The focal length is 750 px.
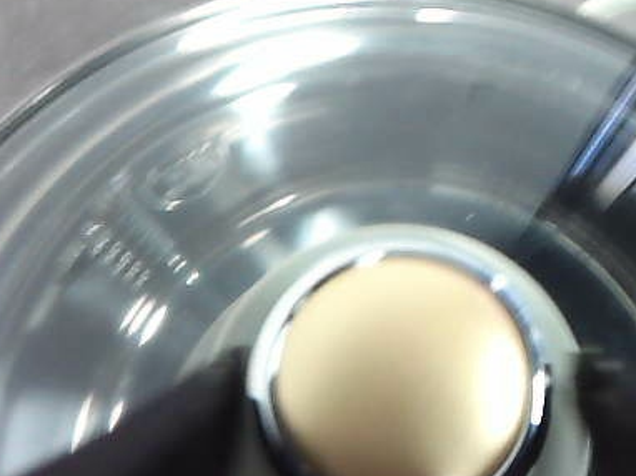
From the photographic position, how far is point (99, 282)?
21.3 centimetres

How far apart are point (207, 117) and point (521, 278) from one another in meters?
0.113

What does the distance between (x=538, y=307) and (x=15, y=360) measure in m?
0.129

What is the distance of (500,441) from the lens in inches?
4.42

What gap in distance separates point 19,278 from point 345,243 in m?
0.100

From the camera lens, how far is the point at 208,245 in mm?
233

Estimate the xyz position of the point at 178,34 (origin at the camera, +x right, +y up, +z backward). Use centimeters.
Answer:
(-3.8, 5.6, -21.2)

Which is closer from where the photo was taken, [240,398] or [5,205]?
[240,398]

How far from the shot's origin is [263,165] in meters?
0.229

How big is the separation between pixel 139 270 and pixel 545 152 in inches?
4.83

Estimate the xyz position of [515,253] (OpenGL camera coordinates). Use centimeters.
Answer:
(6.3, -0.5, -23.6)

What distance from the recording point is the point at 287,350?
0.397ft

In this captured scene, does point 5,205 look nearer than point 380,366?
No

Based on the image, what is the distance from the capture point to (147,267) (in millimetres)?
223

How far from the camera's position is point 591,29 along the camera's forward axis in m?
0.203

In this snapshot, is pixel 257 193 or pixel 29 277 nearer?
pixel 29 277

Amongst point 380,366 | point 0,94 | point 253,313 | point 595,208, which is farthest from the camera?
point 0,94

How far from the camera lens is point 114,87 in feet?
0.681

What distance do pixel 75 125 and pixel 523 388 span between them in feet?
0.459

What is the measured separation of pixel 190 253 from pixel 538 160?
0.353 feet

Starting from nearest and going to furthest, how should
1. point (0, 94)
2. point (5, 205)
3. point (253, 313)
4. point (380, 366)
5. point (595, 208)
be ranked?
point (380, 366), point (253, 313), point (5, 205), point (595, 208), point (0, 94)

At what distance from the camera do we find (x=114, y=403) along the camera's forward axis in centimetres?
22.1

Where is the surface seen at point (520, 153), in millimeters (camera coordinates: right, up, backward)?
(61, 25, -223)
